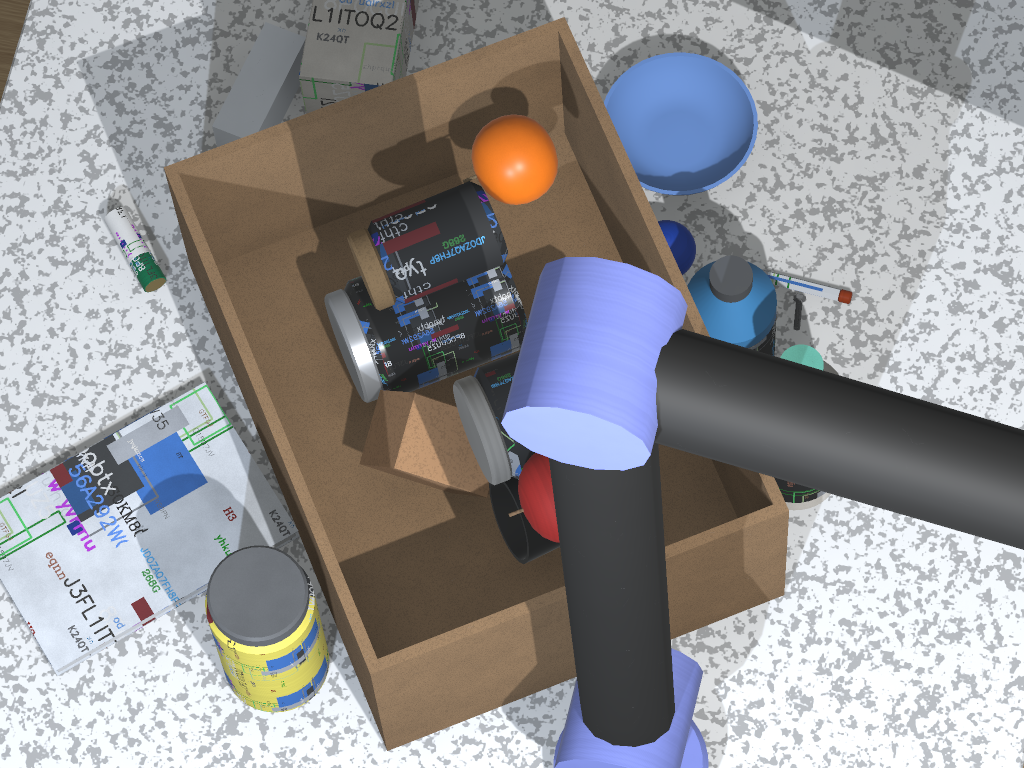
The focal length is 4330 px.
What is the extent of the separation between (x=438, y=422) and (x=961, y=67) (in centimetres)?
49.9

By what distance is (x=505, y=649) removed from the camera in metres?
2.92

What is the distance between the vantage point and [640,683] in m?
2.72

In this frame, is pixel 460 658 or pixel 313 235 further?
pixel 313 235

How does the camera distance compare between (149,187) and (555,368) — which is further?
(149,187)

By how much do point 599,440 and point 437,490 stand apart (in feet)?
2.63

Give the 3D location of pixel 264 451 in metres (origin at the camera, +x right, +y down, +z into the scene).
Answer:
(-0.177, 0.048, 3.102)

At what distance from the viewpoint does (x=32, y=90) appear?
3218mm

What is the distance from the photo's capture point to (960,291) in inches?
123.15

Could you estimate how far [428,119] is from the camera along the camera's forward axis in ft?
10.09

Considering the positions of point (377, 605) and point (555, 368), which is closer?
point (555, 368)

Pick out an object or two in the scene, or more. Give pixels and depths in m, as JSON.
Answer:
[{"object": "block", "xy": [262, 86], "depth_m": 3.165}, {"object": "jar", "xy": [267, 628], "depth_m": 2.889}]

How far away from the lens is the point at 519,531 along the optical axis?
303.7 centimetres

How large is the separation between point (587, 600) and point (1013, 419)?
1.990 feet

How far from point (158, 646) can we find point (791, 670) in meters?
0.45

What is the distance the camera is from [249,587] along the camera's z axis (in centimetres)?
290.1

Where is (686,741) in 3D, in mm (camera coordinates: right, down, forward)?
(116, 237, 2870)

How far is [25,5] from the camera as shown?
4.08m
